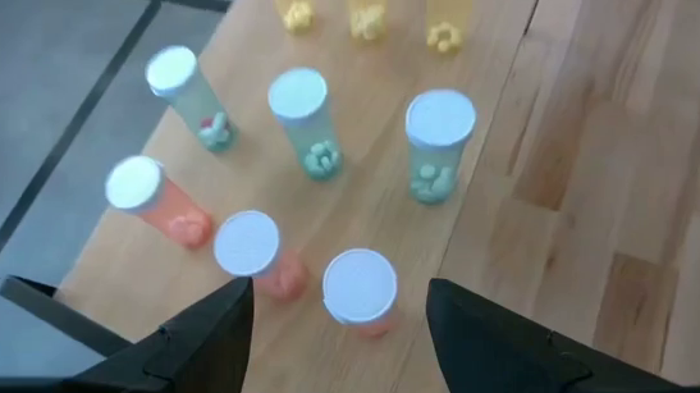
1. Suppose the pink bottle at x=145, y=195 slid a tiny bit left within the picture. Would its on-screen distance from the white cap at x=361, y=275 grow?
Yes.
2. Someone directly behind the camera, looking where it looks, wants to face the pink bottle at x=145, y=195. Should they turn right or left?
Left.
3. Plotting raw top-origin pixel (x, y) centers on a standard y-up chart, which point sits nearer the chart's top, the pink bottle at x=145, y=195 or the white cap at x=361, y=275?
The white cap.
